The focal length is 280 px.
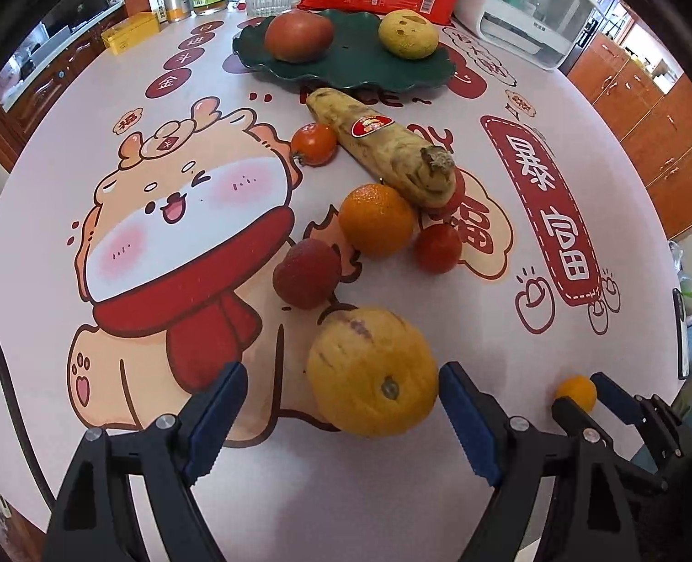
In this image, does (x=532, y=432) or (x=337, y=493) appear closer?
(x=532, y=432)

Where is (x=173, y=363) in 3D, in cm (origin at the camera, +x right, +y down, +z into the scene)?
(-9.3, 4.4, 12.7)

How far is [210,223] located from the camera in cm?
15.5

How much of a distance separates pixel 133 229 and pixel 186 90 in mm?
165

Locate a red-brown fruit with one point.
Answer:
[299,35]

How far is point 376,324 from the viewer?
0.097m

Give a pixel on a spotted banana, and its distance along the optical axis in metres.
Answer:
(386, 147), 0.132 metres

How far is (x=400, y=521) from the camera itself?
0.113 meters

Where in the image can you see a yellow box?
[130,32]

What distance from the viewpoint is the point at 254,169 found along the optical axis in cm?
17.2

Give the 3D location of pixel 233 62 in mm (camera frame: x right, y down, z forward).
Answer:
(-121, -241, 221)

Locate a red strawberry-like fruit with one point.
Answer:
(306, 273)

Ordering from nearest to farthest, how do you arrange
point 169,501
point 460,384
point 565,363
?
point 169,501 < point 460,384 < point 565,363

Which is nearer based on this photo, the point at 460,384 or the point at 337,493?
the point at 460,384

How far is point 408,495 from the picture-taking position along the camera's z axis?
0.390 ft

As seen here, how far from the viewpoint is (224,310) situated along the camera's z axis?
14.0 cm

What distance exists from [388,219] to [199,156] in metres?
0.147

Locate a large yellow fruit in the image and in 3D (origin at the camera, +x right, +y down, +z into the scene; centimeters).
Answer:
[372, 371], at (0.9, 3.0, 8.9)

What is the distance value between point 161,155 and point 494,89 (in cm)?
38.2

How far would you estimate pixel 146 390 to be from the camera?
0.389ft

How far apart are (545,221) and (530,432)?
0.203 meters

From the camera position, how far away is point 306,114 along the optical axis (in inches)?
7.70

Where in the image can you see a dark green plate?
[341, 70]
